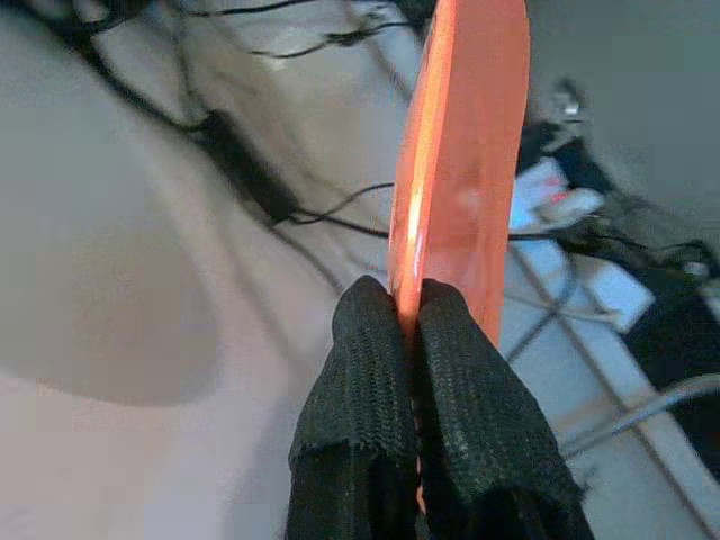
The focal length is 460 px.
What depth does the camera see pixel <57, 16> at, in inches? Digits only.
12.2
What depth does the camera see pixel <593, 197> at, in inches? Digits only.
19.7
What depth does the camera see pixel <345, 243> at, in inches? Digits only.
20.9
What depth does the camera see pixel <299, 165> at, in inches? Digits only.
19.8
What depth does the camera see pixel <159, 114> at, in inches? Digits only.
14.9
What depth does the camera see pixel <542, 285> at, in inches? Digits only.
20.0
